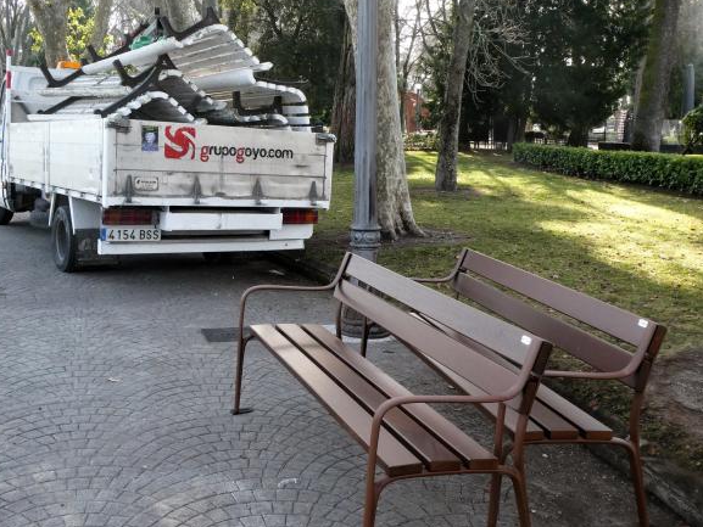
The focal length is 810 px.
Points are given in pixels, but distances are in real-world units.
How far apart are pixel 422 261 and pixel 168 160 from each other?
3355 millimetres

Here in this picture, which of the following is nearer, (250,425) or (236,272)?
(250,425)

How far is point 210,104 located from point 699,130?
18.1 meters

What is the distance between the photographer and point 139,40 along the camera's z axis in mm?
11513

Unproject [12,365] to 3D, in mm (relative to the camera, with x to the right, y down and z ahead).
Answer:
(-2495, 754, 5912)

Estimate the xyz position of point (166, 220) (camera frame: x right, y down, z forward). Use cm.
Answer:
(-194, -45, 843)

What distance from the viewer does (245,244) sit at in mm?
9236

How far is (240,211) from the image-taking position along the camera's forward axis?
8.99 metres

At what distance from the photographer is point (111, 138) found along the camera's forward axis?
7.99 metres

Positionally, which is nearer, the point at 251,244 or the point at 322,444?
the point at 322,444

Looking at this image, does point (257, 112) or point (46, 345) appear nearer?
point (46, 345)

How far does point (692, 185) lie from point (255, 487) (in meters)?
16.1

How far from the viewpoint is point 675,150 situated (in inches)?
1217

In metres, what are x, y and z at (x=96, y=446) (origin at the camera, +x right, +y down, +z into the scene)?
(-1.41, 1.01, 4.44)

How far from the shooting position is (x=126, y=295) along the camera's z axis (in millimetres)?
8569

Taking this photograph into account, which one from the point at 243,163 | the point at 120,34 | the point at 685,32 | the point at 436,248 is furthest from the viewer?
the point at 120,34

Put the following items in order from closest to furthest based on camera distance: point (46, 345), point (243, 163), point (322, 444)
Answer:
point (322, 444) → point (46, 345) → point (243, 163)

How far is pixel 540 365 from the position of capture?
3041mm

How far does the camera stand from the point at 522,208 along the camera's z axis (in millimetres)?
15418

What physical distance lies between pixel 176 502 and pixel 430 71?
2937cm

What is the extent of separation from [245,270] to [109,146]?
113 inches

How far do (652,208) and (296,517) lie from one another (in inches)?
536

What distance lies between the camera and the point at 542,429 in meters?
3.45
